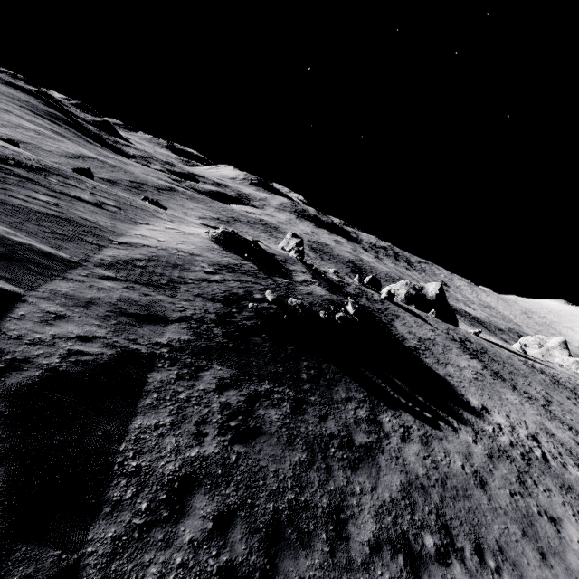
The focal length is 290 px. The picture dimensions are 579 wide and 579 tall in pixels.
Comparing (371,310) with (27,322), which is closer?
(27,322)

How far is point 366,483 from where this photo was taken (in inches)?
356

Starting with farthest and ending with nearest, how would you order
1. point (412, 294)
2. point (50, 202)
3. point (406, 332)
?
point (412, 294), point (406, 332), point (50, 202)

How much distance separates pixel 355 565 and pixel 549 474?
15.3 metres

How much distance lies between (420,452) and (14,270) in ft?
52.4

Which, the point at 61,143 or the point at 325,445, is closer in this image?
the point at 325,445

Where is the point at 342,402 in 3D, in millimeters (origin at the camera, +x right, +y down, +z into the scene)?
(2331, 4961, 12750)

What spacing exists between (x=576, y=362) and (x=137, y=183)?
4307 inches

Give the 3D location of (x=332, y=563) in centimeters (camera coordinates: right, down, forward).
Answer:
(93, 593, 628)

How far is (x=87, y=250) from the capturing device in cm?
1288

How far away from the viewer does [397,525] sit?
26.8 ft

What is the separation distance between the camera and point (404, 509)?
884 cm

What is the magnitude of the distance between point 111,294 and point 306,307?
10075mm

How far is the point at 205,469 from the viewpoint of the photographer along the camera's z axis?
6.50 meters

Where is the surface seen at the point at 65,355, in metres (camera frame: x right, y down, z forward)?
(-5.40, 1.58, 6.99)

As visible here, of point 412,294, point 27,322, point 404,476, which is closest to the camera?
point 27,322

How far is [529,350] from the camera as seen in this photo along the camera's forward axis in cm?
7244

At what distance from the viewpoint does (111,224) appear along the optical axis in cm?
1661

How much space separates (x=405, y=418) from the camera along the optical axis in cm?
1411

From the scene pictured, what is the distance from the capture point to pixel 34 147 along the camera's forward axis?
5534cm

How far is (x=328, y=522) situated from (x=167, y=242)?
16.3m

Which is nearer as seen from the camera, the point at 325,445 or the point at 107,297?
the point at 325,445

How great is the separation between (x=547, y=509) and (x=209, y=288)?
18.1 m
